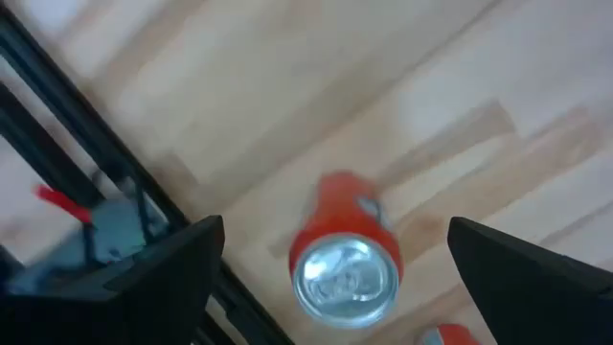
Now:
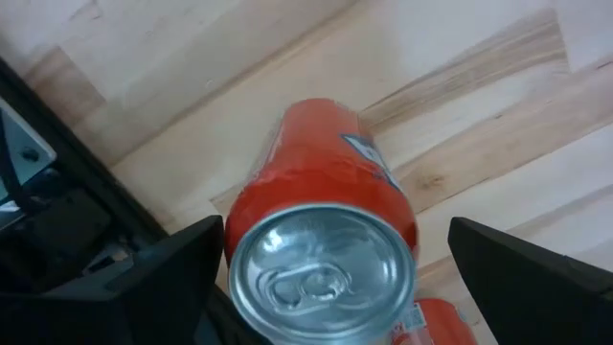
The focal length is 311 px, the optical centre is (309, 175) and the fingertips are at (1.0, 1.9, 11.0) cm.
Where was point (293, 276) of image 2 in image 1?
[329, 279]
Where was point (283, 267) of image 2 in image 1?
[323, 275]
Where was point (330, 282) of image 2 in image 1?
[350, 282]
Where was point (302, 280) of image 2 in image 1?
[334, 281]
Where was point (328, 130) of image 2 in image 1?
[345, 194]
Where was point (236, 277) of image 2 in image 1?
[297, 284]
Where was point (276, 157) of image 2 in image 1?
[314, 211]
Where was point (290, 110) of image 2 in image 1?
[323, 181]
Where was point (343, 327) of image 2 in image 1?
[358, 309]
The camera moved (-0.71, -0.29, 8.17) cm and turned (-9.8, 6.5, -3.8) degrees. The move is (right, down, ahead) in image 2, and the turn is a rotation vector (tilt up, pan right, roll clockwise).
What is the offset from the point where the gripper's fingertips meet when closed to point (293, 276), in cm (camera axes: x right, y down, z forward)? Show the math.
Match in image 1: (329, 279)
Lens distortion: small
Corrected for the turn = (329, 279) rotated by (9.8, -6.5, 3.8) degrees = (289, 222)
Disparity in y = 222 - 276 = -54 px
Pixels from centre = 222 - 175 = 47 px
Depth = (focal length * move down - pixels from centre * move ahead) / disparity = (311 * (-0.29) - 47 * 8.17) / (-54) = (-90.19 - 383.99) / (-54) = -474.18 / (-54) = 8.8 cm
Right of the camera = (x - centre x) * depth / focal length = (293 - 309) * 8.8 / 311 = -0.5 cm
Down from the camera = (y - centre y) * depth / focal length = (276 - 175) * 8.8 / 311 = 2.9 cm
From the fingertips = (right, down, depth) - fingertips = (-0.5, 2.9, 8.8) - (1.0, 1.9, 11.0) = (-1.5, 1.0, -2.2) cm
Between the fingers? yes
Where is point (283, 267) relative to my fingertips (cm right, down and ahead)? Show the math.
Match in image 1: (323, 275)
Lens distortion: small
Corrected for the turn = (323, 275) rotated by (9.8, -6.5, 3.8) degrees = (283, 219)
Disparity in y = 219 - 267 = -48 px
Pixels from centre = 219 - 175 = 44 px
Depth = (focal length * move down - pixels from centre * move ahead) / disparity = (311 * (-0.29) - 44 * 8.17) / (-48) = (-90.19 - 359.48) / (-48) = -449.67 / (-48) = 9.4 cm
Right of the camera = (x - centre x) * depth / focal length = (283 - 309) * 9.4 / 311 = -0.8 cm
Down from the camera = (y - centre y) * depth / focal length = (267 - 175) * 9.4 / 311 = 2.8 cm
From the fingertips = (right, down, depth) - fingertips = (-0.8, 2.8, 9.4) - (1.0, 1.9, 11.0) = (-1.8, 0.9, -1.6) cm
Between the fingers? yes
